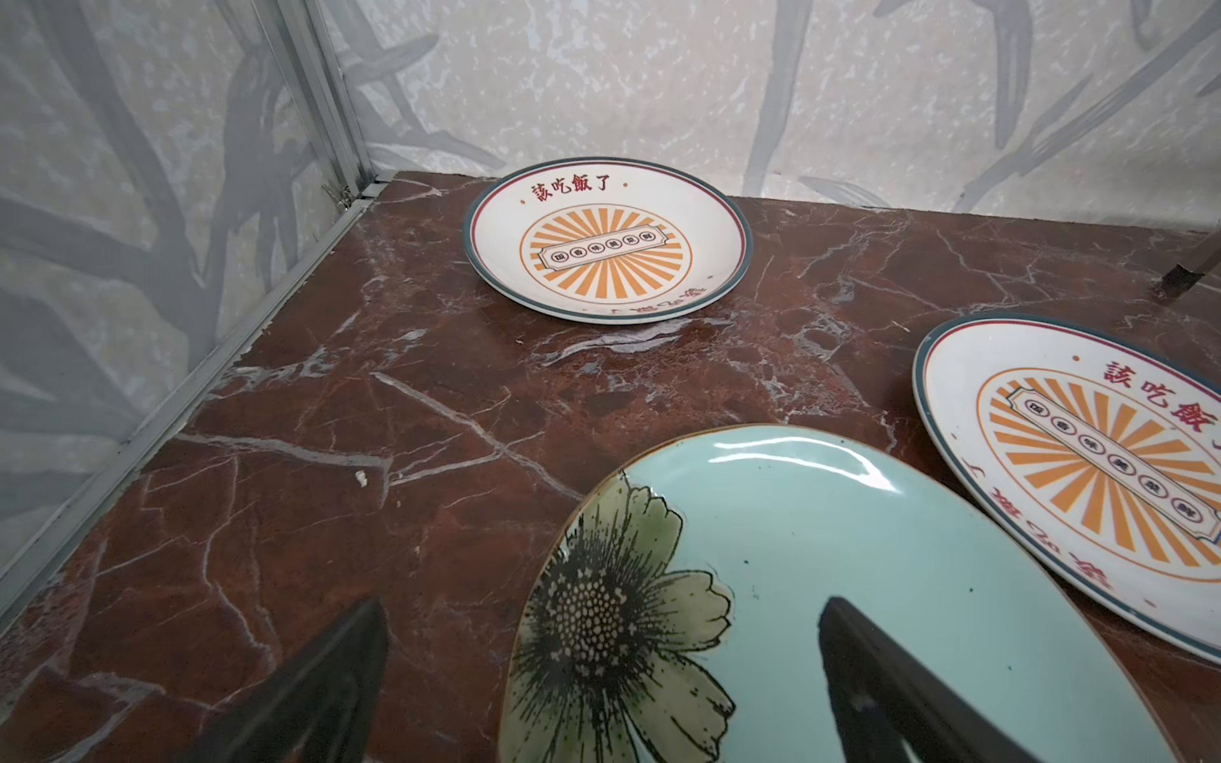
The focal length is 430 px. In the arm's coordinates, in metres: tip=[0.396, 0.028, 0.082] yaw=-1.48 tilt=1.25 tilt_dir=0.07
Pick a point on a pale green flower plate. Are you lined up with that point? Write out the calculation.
Pale green flower plate: at (668, 663)
Where the gripper would land if it went straight down: (602, 685)
Error right in the picture ≈ 0.022 m
Error up in the picture ≈ 0.006 m
Picture right, in the arm's axes = (cos(yaw), sin(yaw)) = (cos(-1.48), sin(-1.48)) = (0.091, -0.996)
Picture up, in the arm's axes = (-sin(yaw), cos(yaw)) = (0.996, 0.091)
Move = error right × picture right + error up × picture up = 0.022 × (0.091, -0.996) + 0.006 × (0.996, 0.091) = (0.008, -0.021) m
Goal = tip + move = (0.396, 0.028) + (0.008, -0.021) = (0.404, 0.007) m
Length of the move = √(0.008² + (-0.021)²) = 0.022 m
Lined up (within 0.02 m)? 0.022 ≥ 0.02, so no
